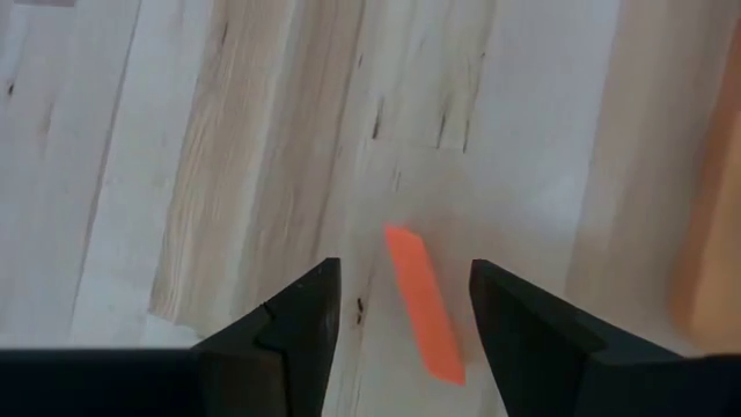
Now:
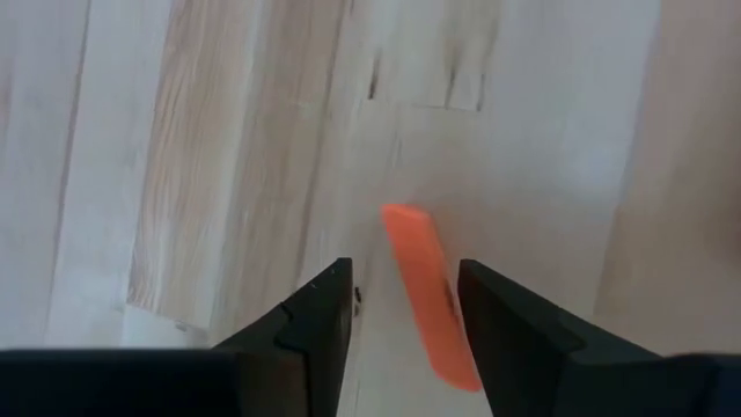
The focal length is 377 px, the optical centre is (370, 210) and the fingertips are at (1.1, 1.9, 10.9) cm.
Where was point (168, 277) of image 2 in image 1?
[189, 289]
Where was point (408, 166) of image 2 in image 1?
[404, 193]
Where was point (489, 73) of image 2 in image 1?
[472, 120]
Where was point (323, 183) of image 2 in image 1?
[333, 207]
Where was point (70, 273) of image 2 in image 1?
[95, 284]
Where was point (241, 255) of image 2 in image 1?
[257, 269]
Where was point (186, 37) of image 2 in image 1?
[216, 80]
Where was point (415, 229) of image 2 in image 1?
[409, 247]
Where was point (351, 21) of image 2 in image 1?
[359, 73]
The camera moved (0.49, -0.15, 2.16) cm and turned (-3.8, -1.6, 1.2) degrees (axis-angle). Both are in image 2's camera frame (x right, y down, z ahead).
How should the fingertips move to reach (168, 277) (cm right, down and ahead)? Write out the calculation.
In image 1: (189, 289)
Lens distortion: small
With the camera's turn undone = (189, 289) rotated by (3.8, 1.6, -1.2) degrees = (205, 266)
Disparity in x = 205 − 168 = 37 px
Pixels from centre = 205 − 370 = -165 px
Depth = (focal length × move right − pixels from centre × move ahead) / disparity = (377 × 0.49 − (-165) × 2.16) / 37 = (184.73 − (-356.4)) / 37 = 541.13 / 37 = 14.6 cm
Right of the camera = (x − centre x) × depth / focal length = (168 − 370) × 14.6 / 377 = -7.8 cm
Down from the camera = (y − centre y) × depth / focal length = (277 − 210) × 14.6 / 377 = 2.6 cm
From the fingertips = (right, down, depth) − fingertips = (-7.8, 2.6, 14.6) − (1.1, 1.9, 10.9) = (-8.9, 0.7, 3.7) cm
Would the fingertips close on that exact spot? no
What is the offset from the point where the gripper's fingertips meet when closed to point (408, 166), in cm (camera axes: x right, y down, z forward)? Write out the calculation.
In image 1: (404, 193)
Lens distortion: small
With the camera's turn undone = (404, 193) rotated by (3.8, 1.6, -1.2) degrees = (414, 167)
Disparity in x = 414 − 408 = 6 px, too small to triangulate
Estimated depth ≈ 11.7 cm
Right of the camera = (x − centre x) × depth / focal length = (408 − 370) × 11.7 / 377 = 1.2 cm
Down from the camera = (y − centre y) × depth / focal length = (166 − 210) × 11.7 / 377 = -1.4 cm
From the fingertips = (right, down, depth) − fingertips = (1.2, -1.4, 11.7) − (1.1, 1.9, 10.9) = (0.1, -3.3, 0.8) cm
Would the fingertips close on that exact spot? no
